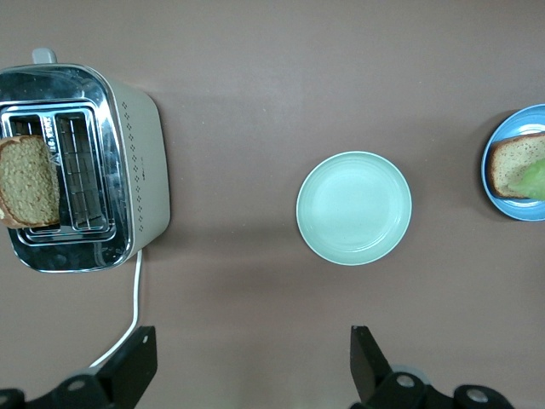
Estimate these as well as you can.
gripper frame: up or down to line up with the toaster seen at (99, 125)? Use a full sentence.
In the gripper frame, pointing straight at the toaster seen at (99, 125) requires the gripper to move up.

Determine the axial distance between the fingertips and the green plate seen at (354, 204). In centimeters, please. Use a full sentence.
The axial distance from the jaws to the green plate seen at (354, 204) is 42.0 cm.

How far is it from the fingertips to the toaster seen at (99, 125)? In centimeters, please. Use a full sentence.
From the fingertips, the distance to the toaster seen at (99, 125) comes to 33.1 cm.

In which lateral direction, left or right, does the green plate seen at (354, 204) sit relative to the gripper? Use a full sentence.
The lateral correction needed for the green plate seen at (354, 204) is to the right.

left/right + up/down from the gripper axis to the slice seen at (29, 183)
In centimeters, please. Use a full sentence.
To line the gripper up with the slice seen at (29, 183) in its own frame, it should move 27.5 cm to the left and 7.2 cm up.

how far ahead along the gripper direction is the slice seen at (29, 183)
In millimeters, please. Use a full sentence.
The forward offset of the slice seen at (29, 183) from the gripper's fingertips along the gripper's pointing direction is 222 mm.

